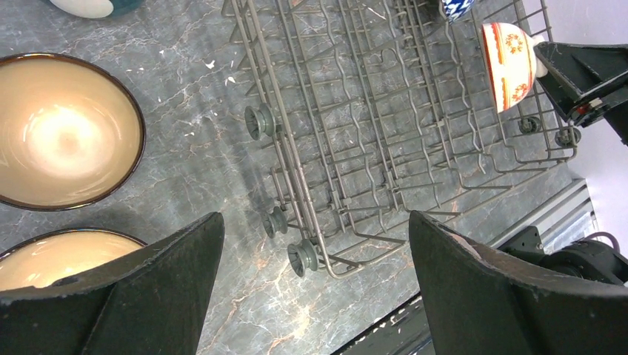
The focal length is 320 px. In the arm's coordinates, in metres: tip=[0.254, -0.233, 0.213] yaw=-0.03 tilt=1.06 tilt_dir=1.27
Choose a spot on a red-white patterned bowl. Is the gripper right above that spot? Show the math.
Red-white patterned bowl: pixel (509, 44)
Spot straight below the gripper: (230, 217)
Offset right in the picture: about 0.278 m
Offset up in the picture: about 0.192 m
Picture right, in the arm's axes = (cos(yaw), sin(yaw)) = (cos(-0.03), sin(-0.03)) = (1.000, -0.030)
Picture up, in the arm's axes = (-sin(yaw), cos(yaw)) = (0.030, 1.000)
Move = offset right * picture right + offset up * picture up = 0.278 * (1.000, -0.030) + 0.192 * (0.030, 1.000) = (0.284, 0.184) m
New position = tip + move = (0.254, -0.233) + (0.284, 0.184) = (0.538, -0.049) m
Distance to move = sqrt(0.284^2 + 0.184^2) = 0.338 m
Lined up (within 0.02 m)? 0.338 >= 0.02, so no
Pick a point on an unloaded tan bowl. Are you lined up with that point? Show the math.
Unloaded tan bowl: pixel (72, 129)
Spot straight below the gripper: (230, 217)
Offset right in the picture: about -0.135 m
Offset up in the picture: about 0.074 m
Picture right, in the arm's axes = (cos(yaw), sin(yaw)) = (cos(-0.03), sin(-0.03)) = (1.000, -0.030)
Picture up, in the arm's axes = (-sin(yaw), cos(yaw)) = (0.030, 1.000)
Move = offset right * picture right + offset up * picture up = -0.135 * (1.000, -0.030) + 0.074 * (0.030, 1.000) = (-0.133, 0.078) m
New position = tip + move = (0.254, -0.233) + (-0.133, 0.078) = (0.121, -0.155) m
Distance to move = sqrt((-0.133)^2 + 0.078^2) = 0.154 m
Lined up (within 0.02 m)? 0.154 >= 0.02, so no
